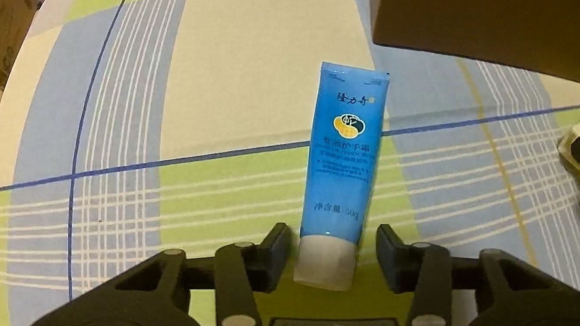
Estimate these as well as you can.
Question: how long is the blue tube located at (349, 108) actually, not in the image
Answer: 12 cm

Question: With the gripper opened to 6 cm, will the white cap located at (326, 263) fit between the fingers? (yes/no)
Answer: yes

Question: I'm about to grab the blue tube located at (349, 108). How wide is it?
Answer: 3 cm

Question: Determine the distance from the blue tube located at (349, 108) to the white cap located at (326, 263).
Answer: 8 cm

